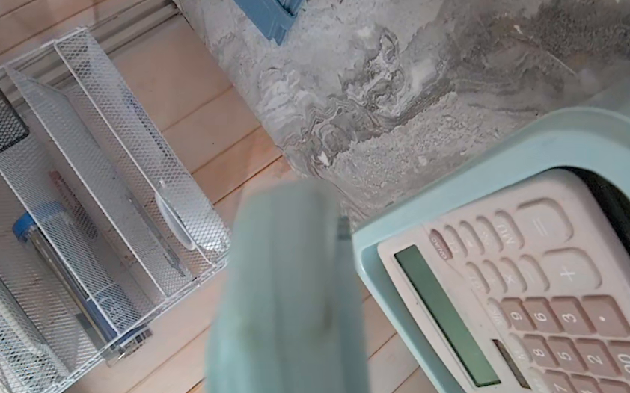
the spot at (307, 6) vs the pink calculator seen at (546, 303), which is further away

spot at (307, 6)

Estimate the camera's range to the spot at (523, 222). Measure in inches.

8.1

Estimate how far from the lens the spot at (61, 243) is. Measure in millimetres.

592

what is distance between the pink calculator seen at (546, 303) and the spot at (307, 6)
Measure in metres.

0.358

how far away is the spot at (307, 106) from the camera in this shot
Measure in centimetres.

59.6

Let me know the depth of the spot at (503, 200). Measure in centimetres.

21.3

